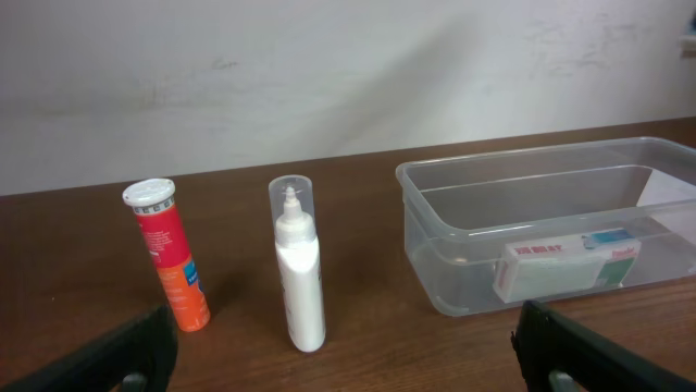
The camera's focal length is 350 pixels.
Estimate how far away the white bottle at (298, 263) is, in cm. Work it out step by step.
Actual size ≈ 2.7 cm
Opposite edges: (279, 265), (318, 262)
Apparent size = √((318 − 279)² + (265 − 262)²) = 39 px
Distance = focal length × actual size / apparent size = 350 × 2.7 / 39 = 24.2 cm
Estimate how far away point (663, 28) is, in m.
0.669
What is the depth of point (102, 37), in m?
0.488
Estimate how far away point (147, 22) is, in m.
0.491
